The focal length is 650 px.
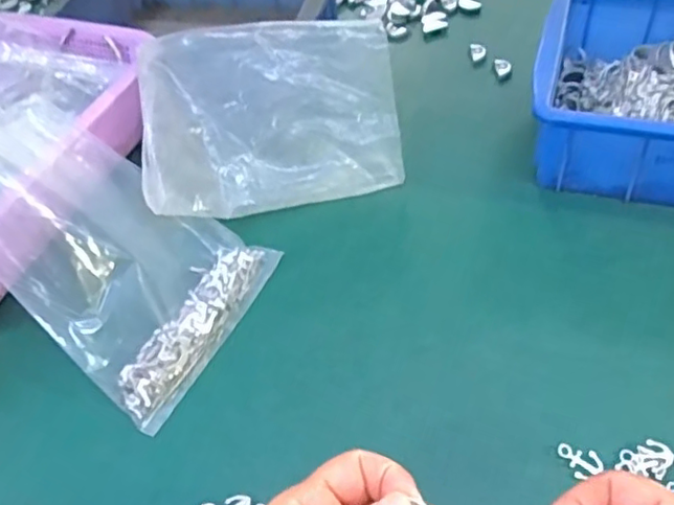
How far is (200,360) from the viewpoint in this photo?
0.40 m

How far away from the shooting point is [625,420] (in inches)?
13.94

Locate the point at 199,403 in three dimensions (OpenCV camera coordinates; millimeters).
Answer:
(-81, 89, 382)

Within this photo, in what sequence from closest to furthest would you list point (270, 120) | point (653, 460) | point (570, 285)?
point (653, 460) → point (570, 285) → point (270, 120)

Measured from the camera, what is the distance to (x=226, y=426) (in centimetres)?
36.9

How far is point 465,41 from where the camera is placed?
61.7 centimetres

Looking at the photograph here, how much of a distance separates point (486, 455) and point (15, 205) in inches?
12.09

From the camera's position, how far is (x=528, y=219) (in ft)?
1.50

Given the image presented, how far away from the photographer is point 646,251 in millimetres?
427

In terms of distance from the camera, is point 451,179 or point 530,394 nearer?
point 530,394

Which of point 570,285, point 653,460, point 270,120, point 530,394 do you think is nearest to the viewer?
point 653,460

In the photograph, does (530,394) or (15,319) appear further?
(15,319)

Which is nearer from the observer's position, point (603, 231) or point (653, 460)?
point (653, 460)

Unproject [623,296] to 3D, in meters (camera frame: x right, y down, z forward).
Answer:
(0.180, 0.028, 0.409)

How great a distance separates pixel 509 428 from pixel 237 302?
18.8 centimetres

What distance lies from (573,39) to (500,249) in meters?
0.22

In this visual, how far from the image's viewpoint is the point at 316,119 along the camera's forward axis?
46.9 cm

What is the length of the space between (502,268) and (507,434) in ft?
0.38

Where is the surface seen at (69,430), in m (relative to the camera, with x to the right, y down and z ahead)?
(-0.155, 0.103, 0.377)

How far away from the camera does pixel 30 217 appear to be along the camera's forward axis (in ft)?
1.26

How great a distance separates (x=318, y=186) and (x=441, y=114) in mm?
140

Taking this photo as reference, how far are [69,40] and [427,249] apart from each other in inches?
13.61

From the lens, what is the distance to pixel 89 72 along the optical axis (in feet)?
1.66
